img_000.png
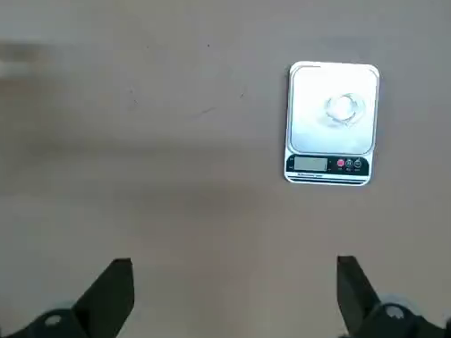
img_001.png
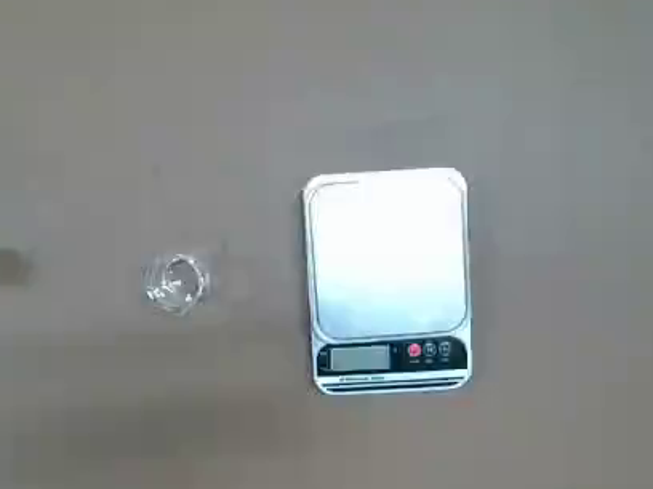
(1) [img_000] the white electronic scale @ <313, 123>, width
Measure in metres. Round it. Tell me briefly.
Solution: Side to side, the width of the white electronic scale @ <313, 123> is about 0.15m.
